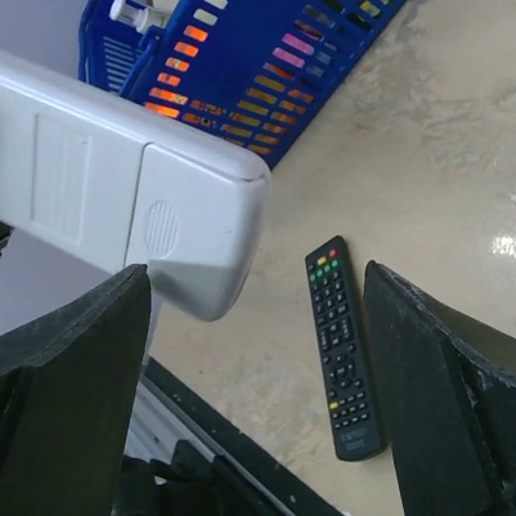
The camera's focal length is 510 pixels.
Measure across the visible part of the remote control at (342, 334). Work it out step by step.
Physical size ≈ 18.1 cm
Edges: (327, 242), (363, 458)
Size in pixels = √((363 − 327)² + (458 − 242)²) = 219 px
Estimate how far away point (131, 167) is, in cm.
13.8
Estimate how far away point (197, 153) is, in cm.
13.2
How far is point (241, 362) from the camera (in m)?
0.550
